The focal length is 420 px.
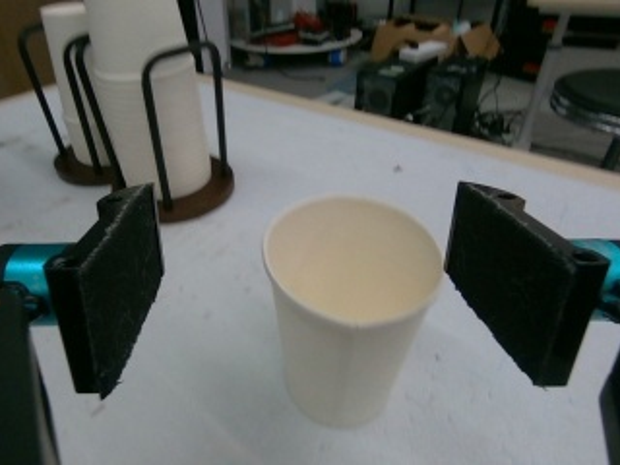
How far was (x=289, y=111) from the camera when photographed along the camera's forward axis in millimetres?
526

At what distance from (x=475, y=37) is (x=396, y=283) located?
2.627 meters

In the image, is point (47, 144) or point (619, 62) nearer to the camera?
point (47, 144)

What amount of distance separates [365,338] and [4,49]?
6.883ft

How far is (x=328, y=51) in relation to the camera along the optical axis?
3002mm

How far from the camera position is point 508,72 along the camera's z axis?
103.26 inches

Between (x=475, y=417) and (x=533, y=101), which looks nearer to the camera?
(x=475, y=417)

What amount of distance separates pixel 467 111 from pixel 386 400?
178.0cm

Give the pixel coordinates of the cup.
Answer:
[353, 301]

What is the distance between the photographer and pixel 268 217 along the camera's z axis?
1.118ft

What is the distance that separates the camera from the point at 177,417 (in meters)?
0.204

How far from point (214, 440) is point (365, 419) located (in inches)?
2.85

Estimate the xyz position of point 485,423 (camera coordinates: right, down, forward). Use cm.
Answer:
(8.3, 9.2, 21.0)

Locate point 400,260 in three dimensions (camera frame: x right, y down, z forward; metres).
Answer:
(0.038, 0.012, 0.185)

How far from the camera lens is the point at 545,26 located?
93.77 inches

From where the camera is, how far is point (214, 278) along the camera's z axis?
0.283 meters

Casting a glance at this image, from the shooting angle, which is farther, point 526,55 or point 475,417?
point 526,55

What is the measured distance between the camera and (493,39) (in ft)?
8.157
